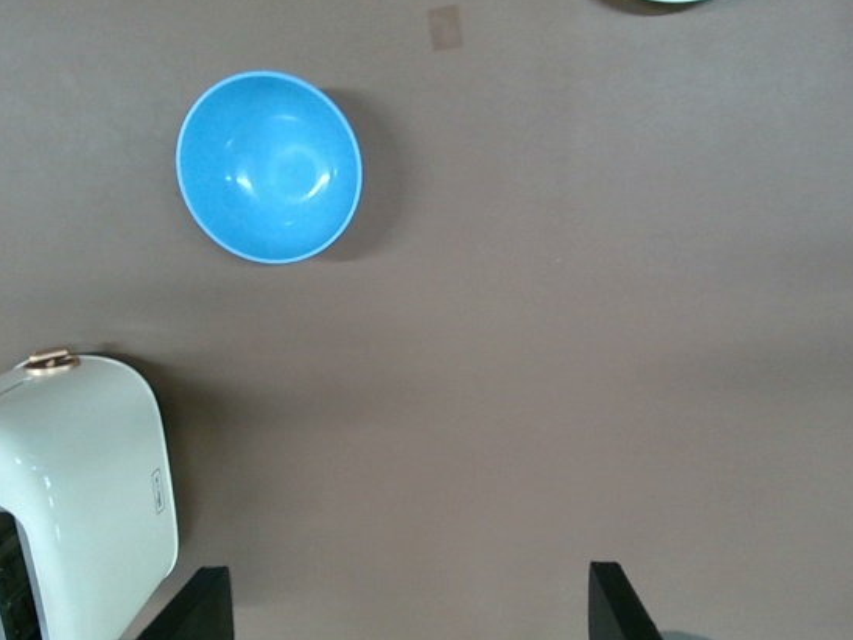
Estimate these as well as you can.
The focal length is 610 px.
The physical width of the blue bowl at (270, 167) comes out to 13.5 centimetres.
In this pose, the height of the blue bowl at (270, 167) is 5.0 centimetres.
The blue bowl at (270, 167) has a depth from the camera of 48.7 centimetres.
